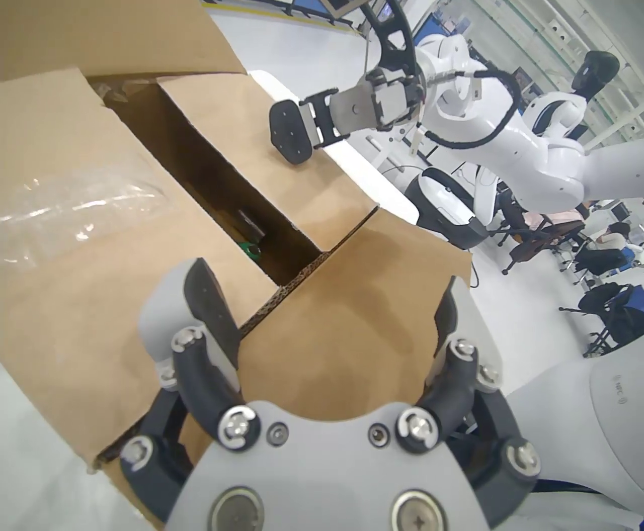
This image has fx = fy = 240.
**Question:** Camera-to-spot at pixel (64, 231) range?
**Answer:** 11.3 cm

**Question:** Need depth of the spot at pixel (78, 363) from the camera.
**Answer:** 9.9 cm

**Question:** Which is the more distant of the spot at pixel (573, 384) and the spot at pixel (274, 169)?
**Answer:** The spot at pixel (573, 384)

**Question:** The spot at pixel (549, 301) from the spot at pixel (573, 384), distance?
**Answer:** 309.5 cm

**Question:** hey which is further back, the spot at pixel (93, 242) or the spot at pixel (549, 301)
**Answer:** The spot at pixel (549, 301)

